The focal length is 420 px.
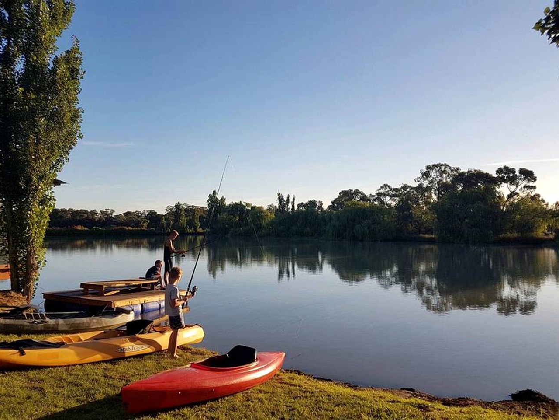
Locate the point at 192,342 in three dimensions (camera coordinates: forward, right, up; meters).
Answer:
(7.54, -1.56, -2.38)

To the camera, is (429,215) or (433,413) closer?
(433,413)

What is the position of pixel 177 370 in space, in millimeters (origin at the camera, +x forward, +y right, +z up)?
(4984, -1204, -1899)

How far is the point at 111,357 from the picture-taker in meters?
6.18

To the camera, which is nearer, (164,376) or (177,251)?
(164,376)

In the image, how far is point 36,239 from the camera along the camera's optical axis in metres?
11.2

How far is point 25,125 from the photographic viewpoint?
1066 centimetres

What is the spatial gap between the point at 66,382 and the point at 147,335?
1714 mm

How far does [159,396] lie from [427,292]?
45.9 ft

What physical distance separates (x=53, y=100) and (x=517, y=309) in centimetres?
1492

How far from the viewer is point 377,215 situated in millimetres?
52788

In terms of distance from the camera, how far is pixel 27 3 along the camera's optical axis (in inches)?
431

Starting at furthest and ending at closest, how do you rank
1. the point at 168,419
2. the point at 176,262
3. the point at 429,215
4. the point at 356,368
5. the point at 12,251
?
the point at 429,215
the point at 176,262
the point at 12,251
the point at 356,368
the point at 168,419

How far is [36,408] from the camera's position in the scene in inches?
173

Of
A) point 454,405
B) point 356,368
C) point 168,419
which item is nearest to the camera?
point 168,419

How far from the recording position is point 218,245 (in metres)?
48.6

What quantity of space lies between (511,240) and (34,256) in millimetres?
46464

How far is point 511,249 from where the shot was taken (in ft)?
125

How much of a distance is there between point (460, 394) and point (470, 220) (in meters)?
42.2

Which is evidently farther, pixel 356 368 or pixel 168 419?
pixel 356 368

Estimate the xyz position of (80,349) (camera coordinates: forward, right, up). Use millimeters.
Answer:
(5991, -2843, -1990)

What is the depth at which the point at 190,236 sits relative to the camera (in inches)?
2979

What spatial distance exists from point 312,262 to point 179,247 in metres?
22.9
